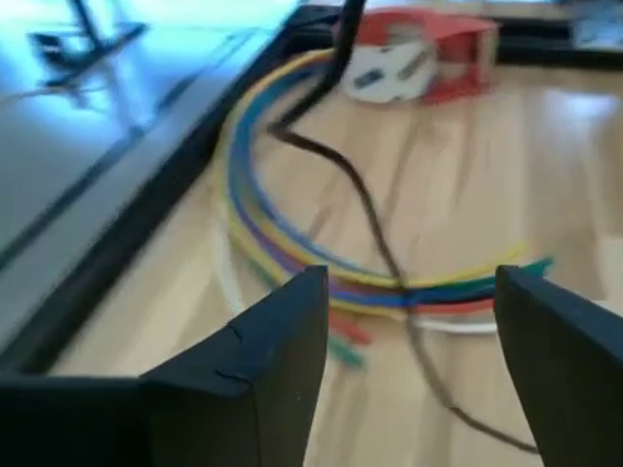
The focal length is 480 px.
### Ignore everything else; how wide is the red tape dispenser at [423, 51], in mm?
80 mm

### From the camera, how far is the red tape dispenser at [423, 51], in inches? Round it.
15 in

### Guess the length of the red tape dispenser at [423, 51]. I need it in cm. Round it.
12 cm

